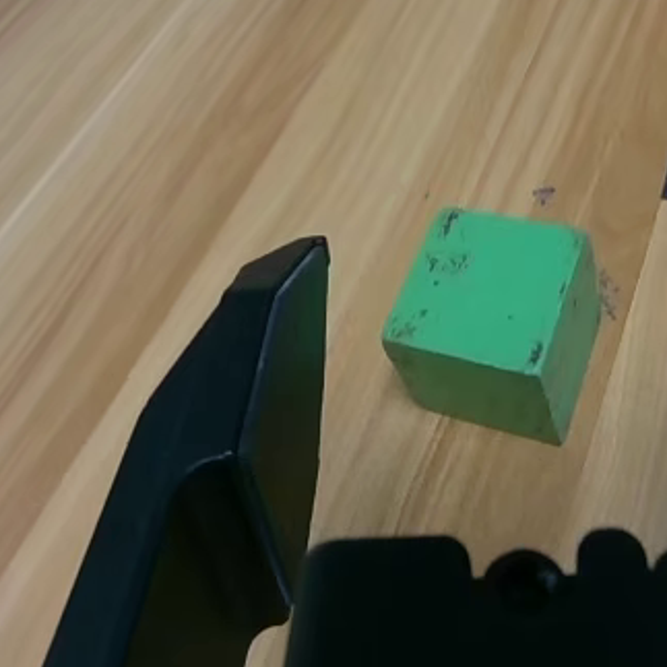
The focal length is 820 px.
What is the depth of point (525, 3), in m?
0.32
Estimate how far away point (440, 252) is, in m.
0.20
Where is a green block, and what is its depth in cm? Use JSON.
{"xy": [494, 316], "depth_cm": 19.0}
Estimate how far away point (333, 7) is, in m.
0.34
